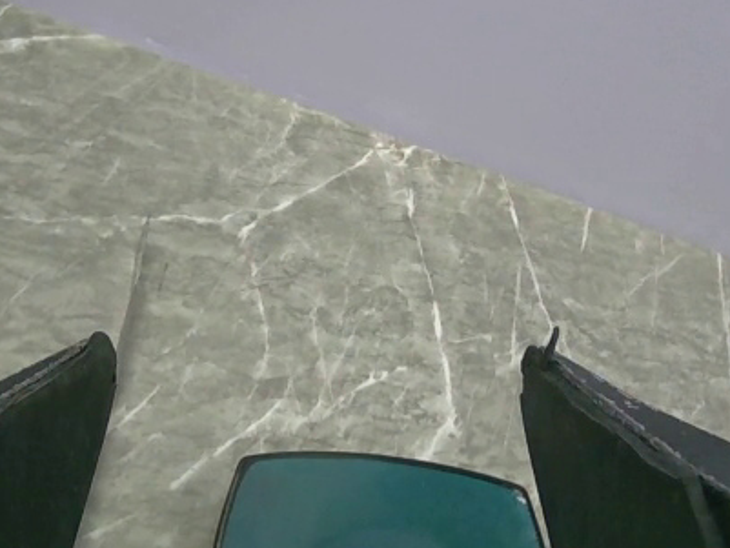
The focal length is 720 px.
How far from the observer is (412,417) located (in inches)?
17.19

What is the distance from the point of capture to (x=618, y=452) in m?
0.097

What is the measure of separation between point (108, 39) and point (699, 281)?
1.798 ft

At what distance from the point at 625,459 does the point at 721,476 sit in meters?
0.014

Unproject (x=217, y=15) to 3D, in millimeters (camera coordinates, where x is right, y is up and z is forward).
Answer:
(-112, 196, 536)

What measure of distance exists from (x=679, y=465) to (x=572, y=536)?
0.036m

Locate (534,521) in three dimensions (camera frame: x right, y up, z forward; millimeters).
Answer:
(94, -137, 397)

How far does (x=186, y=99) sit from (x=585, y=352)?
35.3 centimetres

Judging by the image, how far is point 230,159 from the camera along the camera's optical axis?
0.511m

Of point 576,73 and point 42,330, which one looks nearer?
point 42,330

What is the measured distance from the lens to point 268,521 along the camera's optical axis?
338 mm

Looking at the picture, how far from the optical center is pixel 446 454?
1.411 ft

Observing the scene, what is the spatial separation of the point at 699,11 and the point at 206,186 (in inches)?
14.96

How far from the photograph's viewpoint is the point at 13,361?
14.11 inches

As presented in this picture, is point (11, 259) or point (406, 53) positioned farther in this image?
point (406, 53)

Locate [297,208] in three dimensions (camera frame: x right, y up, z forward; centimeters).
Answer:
(-4.8, 4.7, 50.7)

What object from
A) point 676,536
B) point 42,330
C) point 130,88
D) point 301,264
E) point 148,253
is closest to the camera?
point 676,536

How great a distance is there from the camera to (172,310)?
414mm

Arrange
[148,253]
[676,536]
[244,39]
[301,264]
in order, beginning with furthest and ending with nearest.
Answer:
[244,39] > [301,264] > [148,253] > [676,536]

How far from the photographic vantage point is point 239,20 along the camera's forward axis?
538mm

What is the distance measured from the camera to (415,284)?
507 mm

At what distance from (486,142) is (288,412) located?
321 mm

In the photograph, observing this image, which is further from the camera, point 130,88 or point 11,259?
point 130,88
